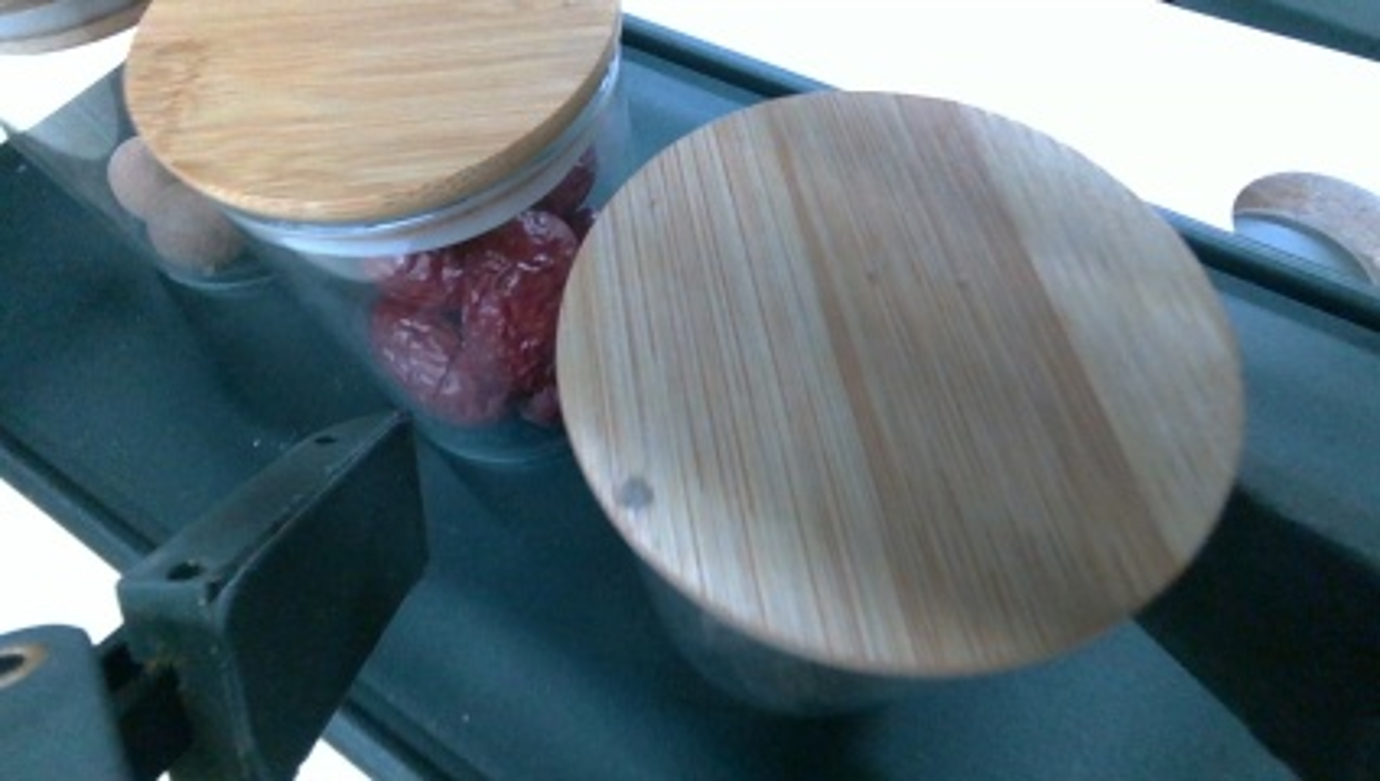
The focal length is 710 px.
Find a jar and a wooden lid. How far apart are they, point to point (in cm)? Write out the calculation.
Jar: at (395, 131), depth: about 8.6 cm
Wooden lid: at (899, 349), depth: about 7.2 cm
Offset across the image: about 6.4 cm
Depth offset = 8.6 - 7.2 = 1.4 cm
Distance = sqrt(offset across the image^2 + depth offset^2) = sqrt(6.4^2 + 1.4^2) = 6.6 cm
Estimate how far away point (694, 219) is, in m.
0.080
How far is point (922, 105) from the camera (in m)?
0.087
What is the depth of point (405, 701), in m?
0.137
